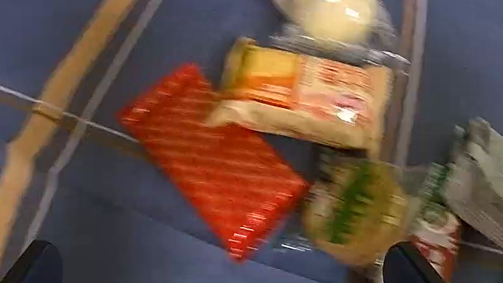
Which side of centre would the pale round bun at (331, 4) appear on in a copy of this photo wrongly mirrored left-to-right twice, right or left?
Answer:
Right.
A hand reaching in from which edge of the photo is more likely to knock the pale round bun at (331, 4), left or right?
Answer:
Right.
Pushing a blind up over this picture from the bottom, which disappears first: the red striped foil snack packet at (216, 159) or the pale round bun at (331, 4)?
Answer:
The red striped foil snack packet.
